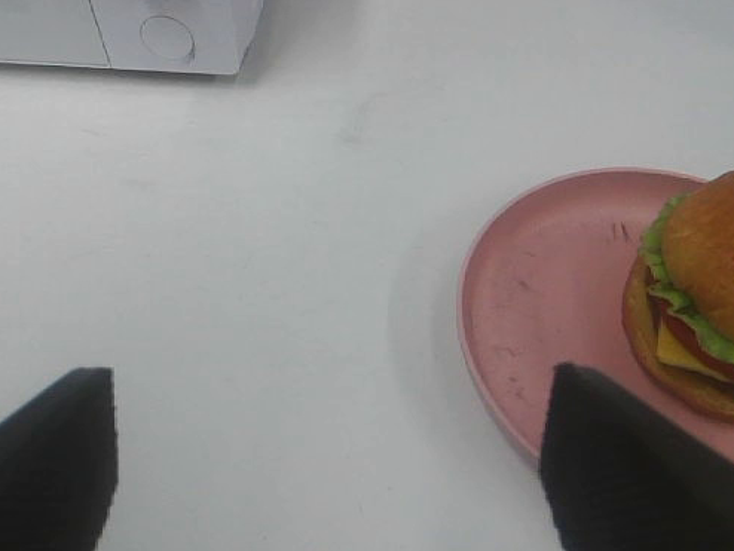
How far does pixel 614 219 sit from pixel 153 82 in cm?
33.1

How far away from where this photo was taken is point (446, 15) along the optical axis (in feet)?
1.909

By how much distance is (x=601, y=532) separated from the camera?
105 mm

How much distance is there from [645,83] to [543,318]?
0.744ft

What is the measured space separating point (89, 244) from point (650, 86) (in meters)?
0.399

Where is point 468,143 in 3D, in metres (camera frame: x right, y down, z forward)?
(0.068, -0.089, 0.499)

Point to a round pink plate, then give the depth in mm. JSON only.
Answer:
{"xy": [551, 290], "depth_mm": 426}

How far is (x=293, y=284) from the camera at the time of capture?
0.429 meters

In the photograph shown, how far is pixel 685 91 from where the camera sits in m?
0.536

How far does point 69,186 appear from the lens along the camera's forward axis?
1.543 feet

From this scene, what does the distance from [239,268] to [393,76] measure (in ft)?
0.652

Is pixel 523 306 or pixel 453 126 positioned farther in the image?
pixel 453 126

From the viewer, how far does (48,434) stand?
9.3cm

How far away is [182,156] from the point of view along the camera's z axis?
0.487 meters

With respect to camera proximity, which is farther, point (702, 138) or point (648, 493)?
point (702, 138)

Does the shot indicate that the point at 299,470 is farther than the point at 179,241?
No

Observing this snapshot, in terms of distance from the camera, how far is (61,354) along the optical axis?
400mm

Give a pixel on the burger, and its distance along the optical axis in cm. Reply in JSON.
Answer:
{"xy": [728, 290], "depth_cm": 33.3}

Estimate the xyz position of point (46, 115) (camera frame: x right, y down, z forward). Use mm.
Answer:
(-226, -113, 509)
